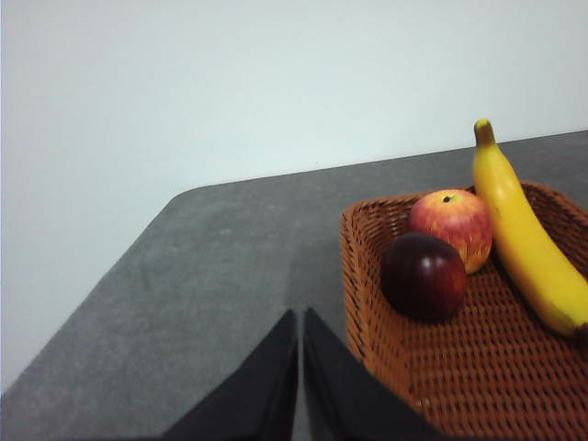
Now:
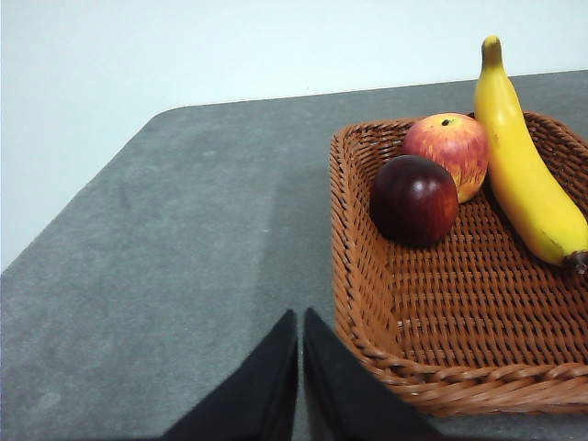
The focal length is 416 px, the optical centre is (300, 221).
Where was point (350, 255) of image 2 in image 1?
[364, 338]
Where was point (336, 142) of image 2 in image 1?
[345, 221]
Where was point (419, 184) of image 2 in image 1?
[426, 260]
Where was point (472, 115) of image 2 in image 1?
[472, 189]
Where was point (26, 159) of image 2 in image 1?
[52, 243]
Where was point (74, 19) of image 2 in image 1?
[101, 115]
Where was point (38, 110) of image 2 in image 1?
[65, 198]
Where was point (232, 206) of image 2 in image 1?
[249, 284]
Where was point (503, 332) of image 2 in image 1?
[522, 408]
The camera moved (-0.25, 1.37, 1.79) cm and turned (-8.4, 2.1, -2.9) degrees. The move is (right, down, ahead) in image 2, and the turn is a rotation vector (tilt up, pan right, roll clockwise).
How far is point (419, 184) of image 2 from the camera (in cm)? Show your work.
Match in image 1: (426, 260)
Lens distortion: small
With the camera's turn undone = (426, 260) rotated by (8.4, -2.1, 2.9) degrees = (408, 205)
Shift in y = 205 − 184 = 21 px
Pixels from centre = 205 − 221 = -16 px
Depth = (focal length × move down − pixels from centre × move ahead) / shift = (416 × 1.37 − (-16) × 1.79) / 21 = (569.92 − (-28.64)) / 21 = 598.56 / 21 = 28.5 cm
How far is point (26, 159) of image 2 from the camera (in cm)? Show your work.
Match in image 1: (52, 243)
Lens distortion: small
With the camera's turn undone = (52, 243) rotated by (8.4, -2.1, 2.9) degrees = (30, 168)
Shift in y = 168 − 159 = 9 px, too small to triangulate
Depth by eye ≈ 75.2 cm
